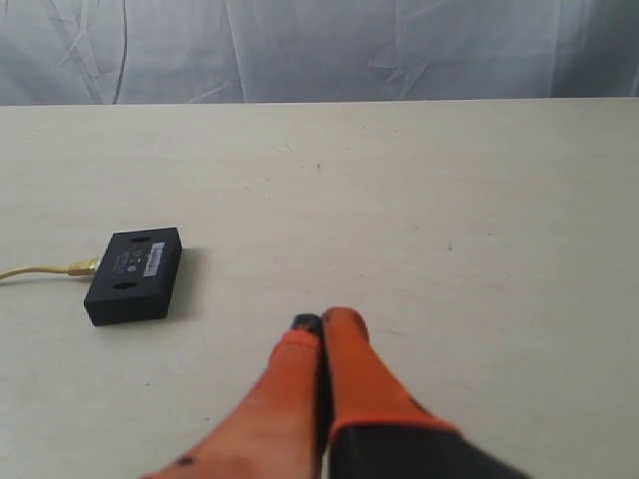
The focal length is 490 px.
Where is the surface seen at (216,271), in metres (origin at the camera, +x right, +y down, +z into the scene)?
(-0.085, 0.045, 0.409)

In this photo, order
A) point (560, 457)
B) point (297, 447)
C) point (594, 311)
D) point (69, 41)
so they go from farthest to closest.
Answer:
point (69, 41) → point (594, 311) → point (560, 457) → point (297, 447)

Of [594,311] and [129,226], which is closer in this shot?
[594,311]

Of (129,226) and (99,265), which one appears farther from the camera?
(129,226)

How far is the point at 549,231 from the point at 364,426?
405mm

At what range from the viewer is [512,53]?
2.438 feet

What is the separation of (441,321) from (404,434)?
29.6 cm

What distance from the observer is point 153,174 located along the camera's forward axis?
21.83 inches

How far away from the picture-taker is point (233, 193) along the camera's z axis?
51.1 cm

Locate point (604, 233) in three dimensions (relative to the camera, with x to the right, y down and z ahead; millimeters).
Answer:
(242, 12, 419)

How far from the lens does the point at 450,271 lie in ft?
1.284

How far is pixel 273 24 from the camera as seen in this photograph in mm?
771

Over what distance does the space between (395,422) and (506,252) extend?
1.198 feet

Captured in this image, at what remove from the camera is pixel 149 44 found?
2.691ft

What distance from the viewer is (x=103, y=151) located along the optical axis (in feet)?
2.004

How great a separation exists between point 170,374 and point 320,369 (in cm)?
26.6

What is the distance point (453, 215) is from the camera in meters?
0.453

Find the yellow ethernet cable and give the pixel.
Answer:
(39,268)
